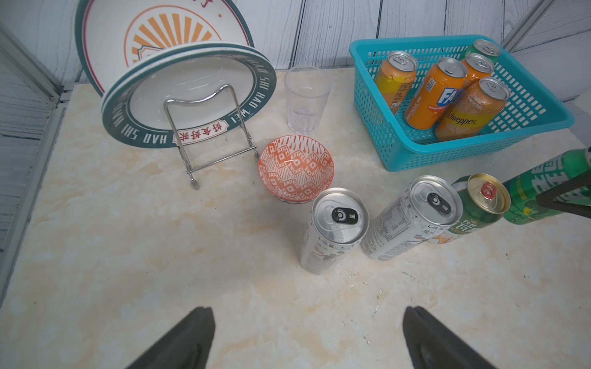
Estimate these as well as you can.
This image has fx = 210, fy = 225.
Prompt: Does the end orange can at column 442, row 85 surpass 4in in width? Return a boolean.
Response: false

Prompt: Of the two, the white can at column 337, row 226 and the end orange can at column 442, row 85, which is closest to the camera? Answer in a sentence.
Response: Out of the white can at column 337, row 226 and the end orange can at column 442, row 85, closest to the camera is the white can.

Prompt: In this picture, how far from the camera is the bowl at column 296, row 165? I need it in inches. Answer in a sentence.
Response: The distance between the lens and the bowl at column 296, row 165 is 14.1in.

